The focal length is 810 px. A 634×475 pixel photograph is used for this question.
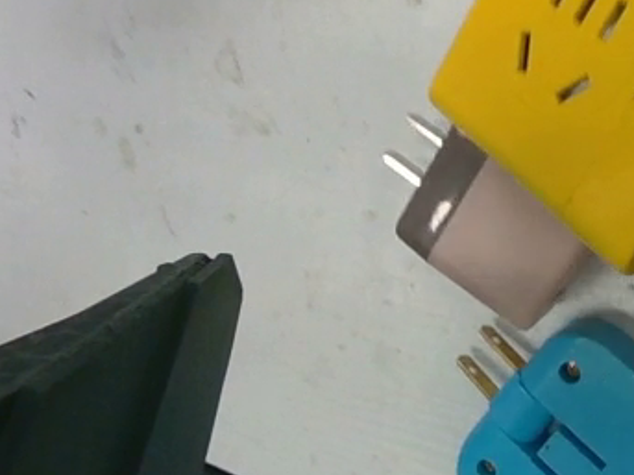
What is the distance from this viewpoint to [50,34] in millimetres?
322

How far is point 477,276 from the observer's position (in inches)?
8.08

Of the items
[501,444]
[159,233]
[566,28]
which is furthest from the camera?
[159,233]

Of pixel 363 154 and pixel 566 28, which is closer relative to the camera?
pixel 566 28

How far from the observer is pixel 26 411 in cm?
8.8

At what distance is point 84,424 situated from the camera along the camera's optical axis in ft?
0.329

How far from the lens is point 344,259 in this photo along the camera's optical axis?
25.9 cm

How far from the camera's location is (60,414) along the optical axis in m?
0.094

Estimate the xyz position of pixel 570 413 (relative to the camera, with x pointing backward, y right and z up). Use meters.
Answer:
(-0.205, 0.066, -0.046)

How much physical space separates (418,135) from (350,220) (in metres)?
0.037

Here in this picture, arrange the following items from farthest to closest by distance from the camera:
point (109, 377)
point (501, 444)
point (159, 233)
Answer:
point (159, 233)
point (501, 444)
point (109, 377)

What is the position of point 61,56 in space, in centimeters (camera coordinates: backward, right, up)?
(-32.0, -9.4, 6.9)

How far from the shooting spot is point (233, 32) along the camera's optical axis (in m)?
0.269

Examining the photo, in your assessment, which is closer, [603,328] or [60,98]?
[603,328]

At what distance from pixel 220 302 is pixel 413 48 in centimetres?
11.3

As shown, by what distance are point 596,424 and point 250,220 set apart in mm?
133

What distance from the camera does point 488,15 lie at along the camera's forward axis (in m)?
0.154

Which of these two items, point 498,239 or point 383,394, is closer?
point 498,239

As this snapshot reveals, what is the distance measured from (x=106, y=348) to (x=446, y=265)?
0.121 metres

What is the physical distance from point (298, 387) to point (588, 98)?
170 millimetres

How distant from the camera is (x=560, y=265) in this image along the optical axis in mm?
190

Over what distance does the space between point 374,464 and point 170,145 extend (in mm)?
130

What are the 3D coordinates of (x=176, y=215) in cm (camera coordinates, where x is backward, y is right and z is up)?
(-30.0, -4.8, 0.8)
